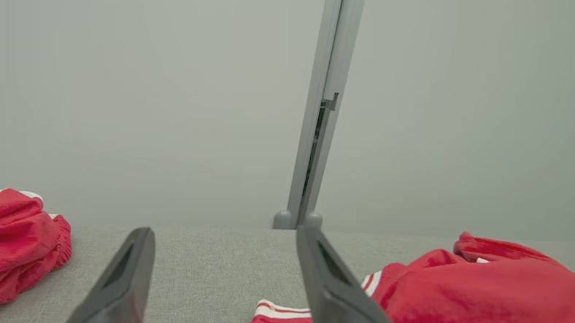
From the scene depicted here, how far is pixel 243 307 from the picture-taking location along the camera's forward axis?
11.49 inches

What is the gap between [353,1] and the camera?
70.3cm

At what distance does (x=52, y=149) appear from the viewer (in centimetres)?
65.3

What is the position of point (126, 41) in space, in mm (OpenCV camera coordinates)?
(-284, -213, 630)

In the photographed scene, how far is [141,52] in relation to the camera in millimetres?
642

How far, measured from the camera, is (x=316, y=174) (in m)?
0.802

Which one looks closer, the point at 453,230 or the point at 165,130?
the point at 165,130

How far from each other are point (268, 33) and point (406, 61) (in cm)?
27.7

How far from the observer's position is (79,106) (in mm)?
642

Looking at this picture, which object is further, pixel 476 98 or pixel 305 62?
pixel 476 98

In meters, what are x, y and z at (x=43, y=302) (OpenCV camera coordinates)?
(-0.200, 0.114, 0.256)

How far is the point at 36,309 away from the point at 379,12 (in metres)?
0.709

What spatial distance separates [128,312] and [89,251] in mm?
325

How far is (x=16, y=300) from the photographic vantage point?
0.823 feet

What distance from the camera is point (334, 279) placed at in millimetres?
82

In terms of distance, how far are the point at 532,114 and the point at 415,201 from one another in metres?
0.301

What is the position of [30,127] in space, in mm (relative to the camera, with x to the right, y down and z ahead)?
(-488, -70, 630)

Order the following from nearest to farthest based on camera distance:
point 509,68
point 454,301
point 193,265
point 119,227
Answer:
1. point 454,301
2. point 193,265
3. point 119,227
4. point 509,68

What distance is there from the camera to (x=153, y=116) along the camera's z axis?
68.0 cm

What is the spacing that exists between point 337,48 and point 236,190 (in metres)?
0.341

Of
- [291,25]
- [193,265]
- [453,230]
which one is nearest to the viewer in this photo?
[193,265]

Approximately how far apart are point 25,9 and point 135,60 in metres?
0.195

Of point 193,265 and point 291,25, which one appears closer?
point 193,265
